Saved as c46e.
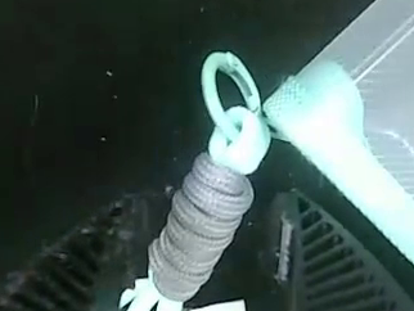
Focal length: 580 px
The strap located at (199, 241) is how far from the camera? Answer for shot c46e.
12.9 cm
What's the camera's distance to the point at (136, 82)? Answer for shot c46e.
14.0 cm
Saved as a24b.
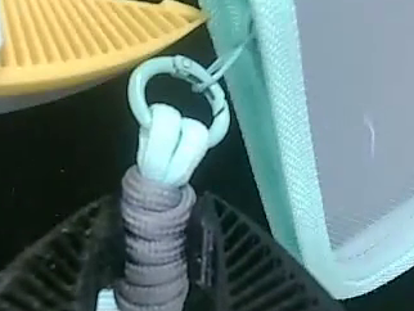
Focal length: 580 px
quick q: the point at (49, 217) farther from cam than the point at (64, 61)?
yes
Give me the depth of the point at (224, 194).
22.1 cm
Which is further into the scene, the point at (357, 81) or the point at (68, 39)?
the point at (357, 81)
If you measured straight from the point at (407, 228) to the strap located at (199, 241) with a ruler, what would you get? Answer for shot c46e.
5.2 cm
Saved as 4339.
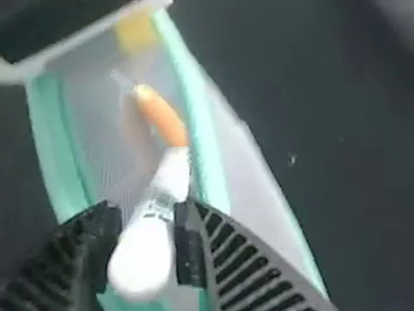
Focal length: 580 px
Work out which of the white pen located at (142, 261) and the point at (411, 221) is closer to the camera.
the white pen located at (142, 261)
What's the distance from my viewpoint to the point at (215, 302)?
10.1 cm
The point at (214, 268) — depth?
11.1 cm
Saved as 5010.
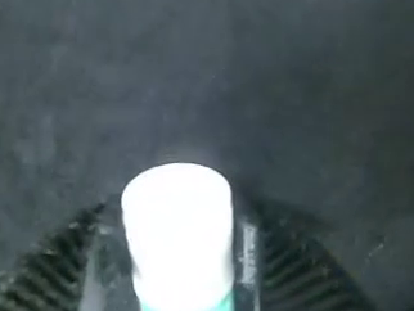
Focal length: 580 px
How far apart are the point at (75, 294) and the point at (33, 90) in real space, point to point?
3.8 cm
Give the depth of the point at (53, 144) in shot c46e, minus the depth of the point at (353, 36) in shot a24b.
-7.9 cm
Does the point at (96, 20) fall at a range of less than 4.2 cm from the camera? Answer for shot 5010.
no
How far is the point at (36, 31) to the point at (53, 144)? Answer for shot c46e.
2.8 cm
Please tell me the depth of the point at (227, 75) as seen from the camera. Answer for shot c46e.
13.7 cm
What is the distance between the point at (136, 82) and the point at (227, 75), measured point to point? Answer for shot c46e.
2.2 cm
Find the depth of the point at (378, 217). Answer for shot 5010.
11.7 cm
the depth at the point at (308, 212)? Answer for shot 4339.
32.8 cm
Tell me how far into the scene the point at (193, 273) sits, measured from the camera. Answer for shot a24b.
12.8 cm
